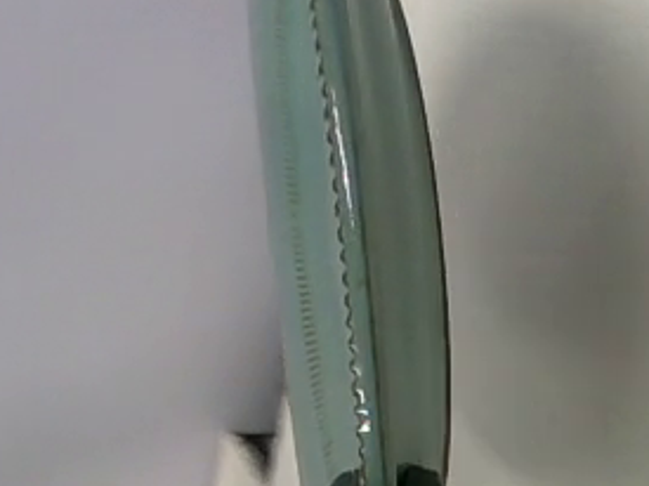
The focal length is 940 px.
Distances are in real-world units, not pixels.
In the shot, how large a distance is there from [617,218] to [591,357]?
40 mm

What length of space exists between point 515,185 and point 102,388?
303 millimetres

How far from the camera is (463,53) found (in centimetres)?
34.6

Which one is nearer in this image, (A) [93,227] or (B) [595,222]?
(B) [595,222]

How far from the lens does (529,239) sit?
29.7 cm

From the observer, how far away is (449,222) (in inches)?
13.65

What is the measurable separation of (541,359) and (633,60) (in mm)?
92

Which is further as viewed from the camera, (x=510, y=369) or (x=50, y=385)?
(x=50, y=385)

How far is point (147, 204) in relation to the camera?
49.6 centimetres

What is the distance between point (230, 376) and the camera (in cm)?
54.9

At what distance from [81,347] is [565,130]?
319 millimetres

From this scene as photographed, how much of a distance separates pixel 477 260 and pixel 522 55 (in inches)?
2.74

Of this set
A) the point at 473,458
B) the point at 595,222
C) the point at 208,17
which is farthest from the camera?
the point at 208,17

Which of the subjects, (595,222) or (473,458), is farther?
(473,458)

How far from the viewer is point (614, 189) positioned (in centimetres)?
26.0

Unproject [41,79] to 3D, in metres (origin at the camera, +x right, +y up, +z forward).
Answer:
(-0.129, 0.074, 0.460)

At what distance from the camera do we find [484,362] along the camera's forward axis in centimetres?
31.6

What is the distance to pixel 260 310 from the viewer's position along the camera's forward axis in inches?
21.24

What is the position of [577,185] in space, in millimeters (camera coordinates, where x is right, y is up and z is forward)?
(75, 17, 277)

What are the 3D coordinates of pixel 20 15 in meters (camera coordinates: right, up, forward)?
(-0.134, 0.099, 0.448)

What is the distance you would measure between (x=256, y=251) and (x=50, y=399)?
0.453ft

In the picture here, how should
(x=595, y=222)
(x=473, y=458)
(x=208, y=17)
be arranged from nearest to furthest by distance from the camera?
(x=595, y=222) < (x=473, y=458) < (x=208, y=17)

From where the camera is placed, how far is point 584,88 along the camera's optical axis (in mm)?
278
